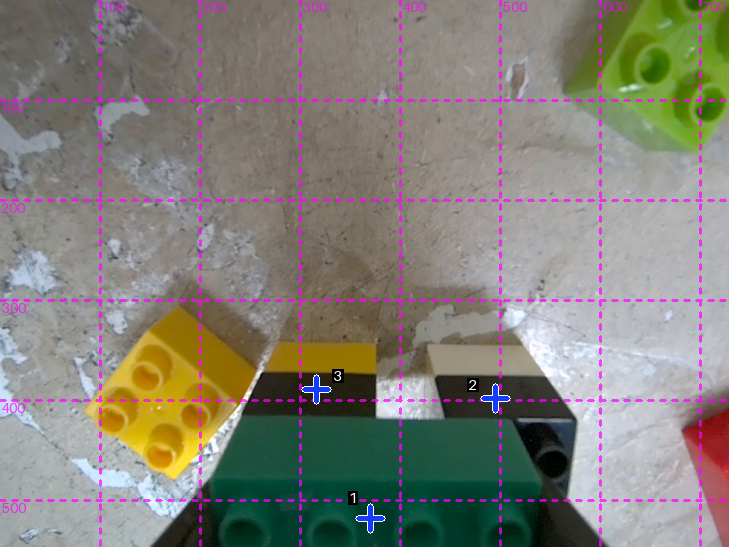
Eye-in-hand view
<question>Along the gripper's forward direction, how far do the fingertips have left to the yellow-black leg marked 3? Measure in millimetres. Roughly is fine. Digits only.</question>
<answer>21</answer>
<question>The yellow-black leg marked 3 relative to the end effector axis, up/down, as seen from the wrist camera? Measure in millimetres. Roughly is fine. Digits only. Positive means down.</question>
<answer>-12</answer>
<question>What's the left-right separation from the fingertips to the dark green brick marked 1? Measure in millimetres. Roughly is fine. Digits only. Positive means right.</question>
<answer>-2</answer>
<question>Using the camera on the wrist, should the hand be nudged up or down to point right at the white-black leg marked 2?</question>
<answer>up</answer>
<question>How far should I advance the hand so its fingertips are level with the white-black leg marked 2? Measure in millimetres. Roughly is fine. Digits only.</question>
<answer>19</answer>
